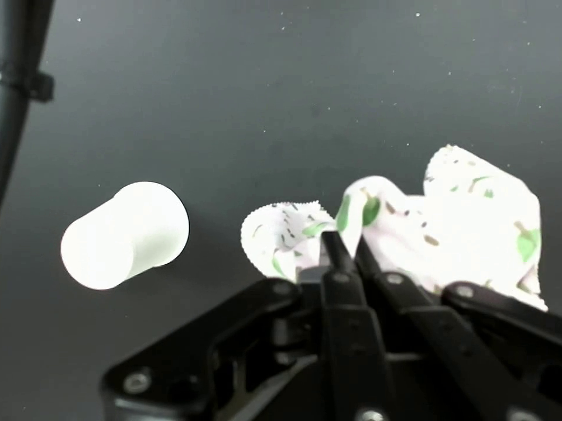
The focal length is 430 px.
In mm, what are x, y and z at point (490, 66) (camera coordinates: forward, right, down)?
(395, 188, -130)

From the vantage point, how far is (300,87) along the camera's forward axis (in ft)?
1.342

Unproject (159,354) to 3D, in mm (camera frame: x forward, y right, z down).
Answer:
(93, -27, 31)

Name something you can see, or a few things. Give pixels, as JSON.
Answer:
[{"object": "cloth", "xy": [452, 228]}]

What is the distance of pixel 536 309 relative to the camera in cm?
11.5

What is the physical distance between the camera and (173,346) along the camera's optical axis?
0.095 meters

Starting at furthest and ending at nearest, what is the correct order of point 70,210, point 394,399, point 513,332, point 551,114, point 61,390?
point 61,390 → point 70,210 → point 551,114 → point 513,332 → point 394,399

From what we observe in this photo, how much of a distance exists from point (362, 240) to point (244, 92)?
0.289 meters

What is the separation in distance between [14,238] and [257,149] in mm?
285

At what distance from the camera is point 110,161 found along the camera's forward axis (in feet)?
1.425

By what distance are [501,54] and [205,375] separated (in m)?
0.410

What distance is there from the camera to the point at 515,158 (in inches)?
16.06

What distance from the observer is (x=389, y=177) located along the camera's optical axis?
419mm

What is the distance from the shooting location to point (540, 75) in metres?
0.394

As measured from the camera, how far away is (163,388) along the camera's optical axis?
83 millimetres

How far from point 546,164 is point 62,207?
0.480 metres

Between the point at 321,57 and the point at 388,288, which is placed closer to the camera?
the point at 388,288

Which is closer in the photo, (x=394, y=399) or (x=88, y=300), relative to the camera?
(x=394, y=399)
